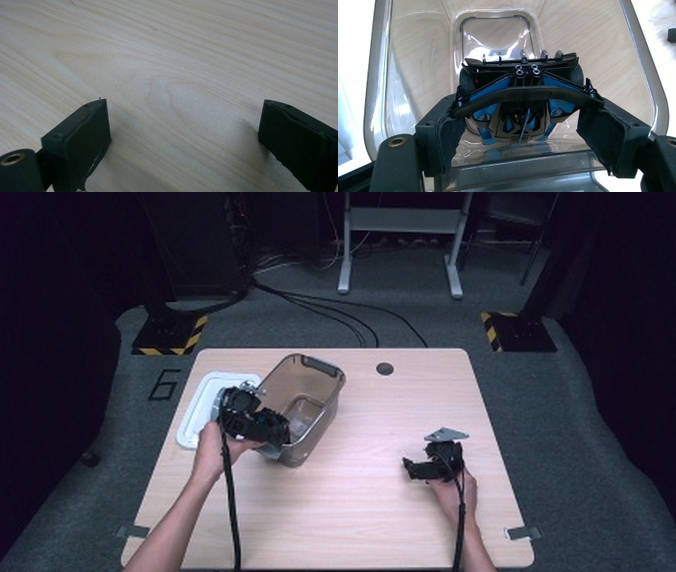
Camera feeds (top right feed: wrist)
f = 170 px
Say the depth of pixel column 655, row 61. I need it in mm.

About 262 mm.

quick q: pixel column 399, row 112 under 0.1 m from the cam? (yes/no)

No.

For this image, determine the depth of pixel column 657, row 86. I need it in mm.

About 250 mm.

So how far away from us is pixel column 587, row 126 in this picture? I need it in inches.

About 3.6 in.

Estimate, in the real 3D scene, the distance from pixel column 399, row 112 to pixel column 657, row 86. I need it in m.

About 0.356 m.

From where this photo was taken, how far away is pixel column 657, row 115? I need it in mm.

About 236 mm.

